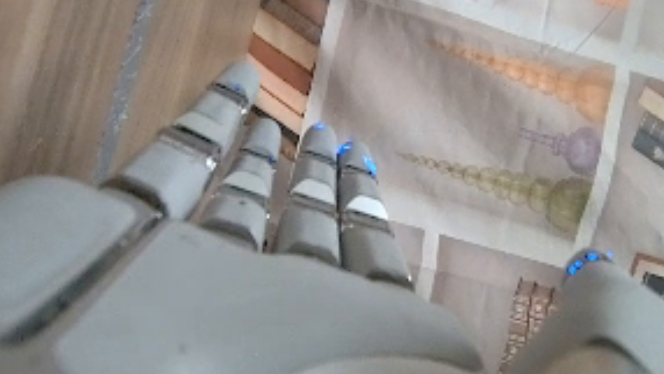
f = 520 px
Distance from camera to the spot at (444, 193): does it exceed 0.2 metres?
Yes
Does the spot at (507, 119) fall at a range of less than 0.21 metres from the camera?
No
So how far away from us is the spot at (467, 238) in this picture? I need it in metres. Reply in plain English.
In camera coordinates, the spot at (467, 238) has a depth of 0.539 metres.
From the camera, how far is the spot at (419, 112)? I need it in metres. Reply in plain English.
The picture puts the spot at (419, 112) at a depth of 0.526 metres.
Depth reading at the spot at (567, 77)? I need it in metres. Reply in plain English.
The camera sees the spot at (567, 77) at a depth of 0.513 metres.
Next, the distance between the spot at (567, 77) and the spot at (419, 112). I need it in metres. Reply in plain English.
A string stretched from the spot at (567, 77) to the spot at (419, 112) would measure 0.159 metres.
